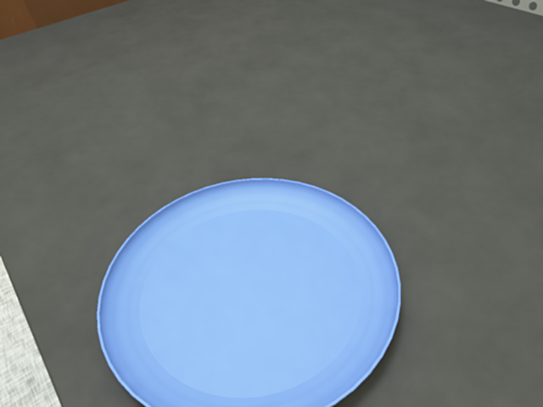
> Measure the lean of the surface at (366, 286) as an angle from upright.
74°
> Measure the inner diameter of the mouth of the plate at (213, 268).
22.4 centimeters
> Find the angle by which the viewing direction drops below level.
44°
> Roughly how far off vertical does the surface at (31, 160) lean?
90°
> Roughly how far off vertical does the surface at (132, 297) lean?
73°
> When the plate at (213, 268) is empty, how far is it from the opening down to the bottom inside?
1.6 centimeters
